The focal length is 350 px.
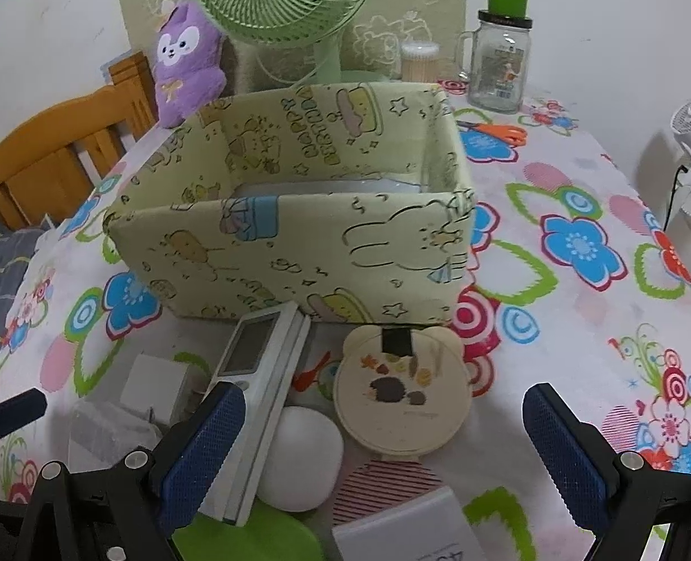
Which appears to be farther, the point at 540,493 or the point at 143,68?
the point at 143,68

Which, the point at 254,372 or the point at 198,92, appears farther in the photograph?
the point at 198,92

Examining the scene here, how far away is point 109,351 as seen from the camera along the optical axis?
0.726ft

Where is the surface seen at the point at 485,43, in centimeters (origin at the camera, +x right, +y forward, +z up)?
(16.5, 33.4, 30.2)

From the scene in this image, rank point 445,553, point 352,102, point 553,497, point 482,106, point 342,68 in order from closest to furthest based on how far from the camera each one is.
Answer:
point 445,553, point 553,497, point 352,102, point 482,106, point 342,68

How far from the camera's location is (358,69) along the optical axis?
0.504 meters

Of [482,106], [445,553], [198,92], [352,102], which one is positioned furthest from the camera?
[198,92]

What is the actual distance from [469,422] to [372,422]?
0.170ft

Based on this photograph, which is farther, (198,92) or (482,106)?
(198,92)

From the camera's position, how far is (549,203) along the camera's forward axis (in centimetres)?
26.7

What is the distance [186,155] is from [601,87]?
0.672 m

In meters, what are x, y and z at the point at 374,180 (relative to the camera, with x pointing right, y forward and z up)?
(0.024, 0.287, 0.085)

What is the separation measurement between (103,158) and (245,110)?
1.989 feet

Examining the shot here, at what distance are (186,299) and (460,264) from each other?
0.540ft

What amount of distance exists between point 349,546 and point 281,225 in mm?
140

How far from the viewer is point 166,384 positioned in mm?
173

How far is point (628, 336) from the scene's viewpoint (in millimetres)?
176

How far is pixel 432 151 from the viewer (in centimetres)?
20.6

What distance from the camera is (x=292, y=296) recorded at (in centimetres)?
18.8

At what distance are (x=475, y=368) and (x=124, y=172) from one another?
1.669ft

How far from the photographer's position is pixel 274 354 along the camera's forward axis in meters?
0.170

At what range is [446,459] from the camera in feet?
0.505

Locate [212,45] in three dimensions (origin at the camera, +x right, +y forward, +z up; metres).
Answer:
(-0.212, 0.411, 0.355)
